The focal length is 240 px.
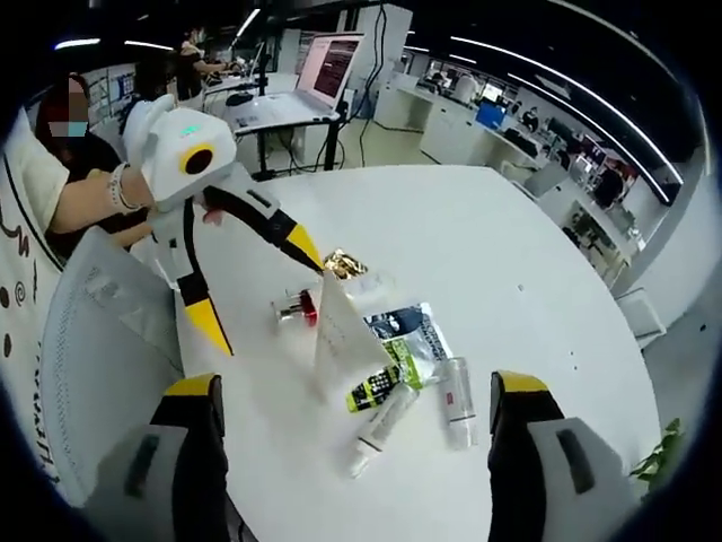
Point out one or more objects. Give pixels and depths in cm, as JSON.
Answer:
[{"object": "tube", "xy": [385, 428], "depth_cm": 20.7}]

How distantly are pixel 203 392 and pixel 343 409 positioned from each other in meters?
0.203

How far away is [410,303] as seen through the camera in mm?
353

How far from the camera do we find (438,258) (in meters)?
0.428

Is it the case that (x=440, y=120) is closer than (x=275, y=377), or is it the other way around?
(x=275, y=377)

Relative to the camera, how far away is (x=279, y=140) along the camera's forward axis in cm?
197.9

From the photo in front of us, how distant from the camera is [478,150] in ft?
6.821

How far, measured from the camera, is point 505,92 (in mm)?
3246

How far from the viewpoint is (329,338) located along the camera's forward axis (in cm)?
14.4

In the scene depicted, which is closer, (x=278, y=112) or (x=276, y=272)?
(x=276, y=272)

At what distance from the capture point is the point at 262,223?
0.609ft

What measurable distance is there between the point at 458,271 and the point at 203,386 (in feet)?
1.392

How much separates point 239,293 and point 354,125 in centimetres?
342.1

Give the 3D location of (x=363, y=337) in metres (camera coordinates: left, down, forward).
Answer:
(-0.003, 0.032, 0.112)

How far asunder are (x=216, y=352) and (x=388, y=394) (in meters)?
0.221

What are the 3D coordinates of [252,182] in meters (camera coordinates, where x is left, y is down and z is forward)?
(0.094, -0.080, 0.189)

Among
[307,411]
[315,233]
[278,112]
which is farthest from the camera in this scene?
[278,112]

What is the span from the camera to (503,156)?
213.2 cm
